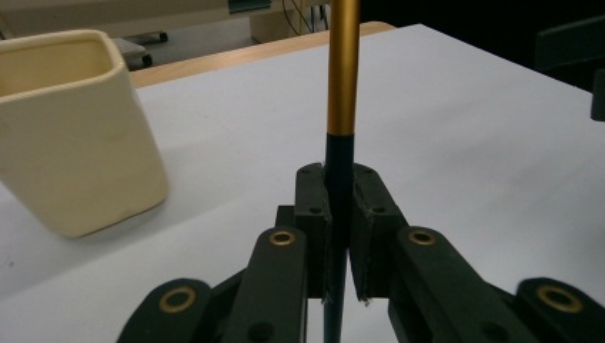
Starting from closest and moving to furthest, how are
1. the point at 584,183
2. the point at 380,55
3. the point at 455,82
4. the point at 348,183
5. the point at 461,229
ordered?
the point at 348,183 < the point at 461,229 < the point at 584,183 < the point at 455,82 < the point at 380,55

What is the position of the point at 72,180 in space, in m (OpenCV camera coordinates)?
(-0.137, 0.005, 0.182)

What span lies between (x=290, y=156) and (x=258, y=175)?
1.45 inches

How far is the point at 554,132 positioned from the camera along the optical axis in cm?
33.2

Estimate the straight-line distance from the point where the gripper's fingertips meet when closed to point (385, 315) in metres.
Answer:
0.115

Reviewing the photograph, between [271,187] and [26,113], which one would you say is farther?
[271,187]

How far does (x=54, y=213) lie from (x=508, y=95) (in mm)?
475

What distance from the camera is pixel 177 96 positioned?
35.7 centimetres

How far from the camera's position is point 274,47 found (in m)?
0.521

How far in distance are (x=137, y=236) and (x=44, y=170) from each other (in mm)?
72

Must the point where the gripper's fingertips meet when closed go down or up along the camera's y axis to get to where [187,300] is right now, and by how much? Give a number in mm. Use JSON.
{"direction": "down", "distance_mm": 17}

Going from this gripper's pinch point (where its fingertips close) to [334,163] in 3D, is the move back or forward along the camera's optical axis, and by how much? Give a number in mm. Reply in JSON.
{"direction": "back", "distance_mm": 39}

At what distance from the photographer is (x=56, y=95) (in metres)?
0.153

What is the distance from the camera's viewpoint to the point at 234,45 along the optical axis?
190.3 centimetres

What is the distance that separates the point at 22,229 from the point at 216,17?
1.373 m

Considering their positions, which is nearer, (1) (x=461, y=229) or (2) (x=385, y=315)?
(2) (x=385, y=315)

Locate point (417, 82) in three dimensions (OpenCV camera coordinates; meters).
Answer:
(0.150, -0.117, 0.404)

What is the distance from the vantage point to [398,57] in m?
0.457

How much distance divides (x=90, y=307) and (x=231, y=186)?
0.122 metres

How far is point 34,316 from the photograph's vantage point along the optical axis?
0.179 m

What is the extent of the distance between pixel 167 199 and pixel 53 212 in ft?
0.240

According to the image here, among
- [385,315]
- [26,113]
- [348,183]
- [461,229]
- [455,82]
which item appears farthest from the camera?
[455,82]

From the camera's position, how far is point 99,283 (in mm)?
194

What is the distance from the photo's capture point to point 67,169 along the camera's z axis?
177 millimetres

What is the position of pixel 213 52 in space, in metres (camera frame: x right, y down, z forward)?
(-0.530, -0.706, 1.826)

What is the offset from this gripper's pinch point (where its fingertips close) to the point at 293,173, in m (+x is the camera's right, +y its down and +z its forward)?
(-0.018, -0.006, 0.159)

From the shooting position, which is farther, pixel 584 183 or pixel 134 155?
pixel 584 183
